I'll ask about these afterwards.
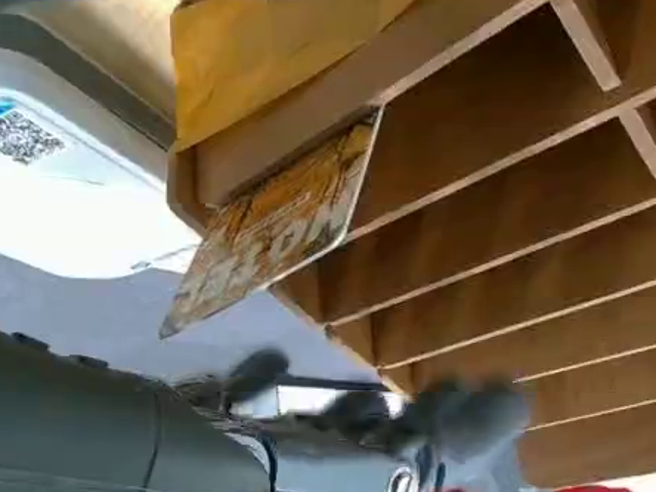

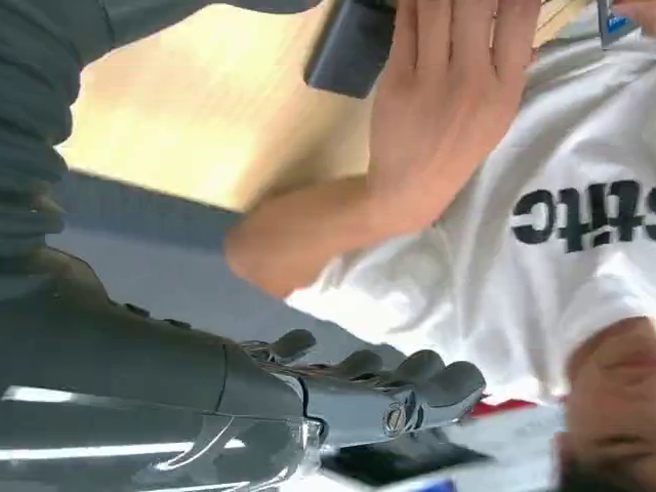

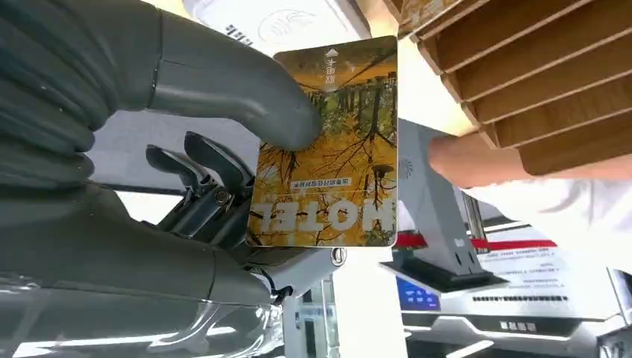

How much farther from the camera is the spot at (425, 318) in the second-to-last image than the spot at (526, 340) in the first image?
11.0 in.
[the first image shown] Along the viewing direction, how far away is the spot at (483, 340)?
7.8 in.
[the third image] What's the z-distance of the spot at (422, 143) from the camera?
53.0 in.
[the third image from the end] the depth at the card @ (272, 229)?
5.1 in.
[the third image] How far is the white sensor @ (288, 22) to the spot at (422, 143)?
48.2 in.
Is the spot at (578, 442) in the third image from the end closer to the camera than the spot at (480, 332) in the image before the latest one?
Yep.
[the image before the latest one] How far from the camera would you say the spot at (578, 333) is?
17.0 in.
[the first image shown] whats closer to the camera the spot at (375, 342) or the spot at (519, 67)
The spot at (519, 67).
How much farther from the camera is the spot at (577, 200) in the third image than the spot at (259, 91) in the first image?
14.0 in.
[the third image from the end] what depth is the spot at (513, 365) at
7.5 in.
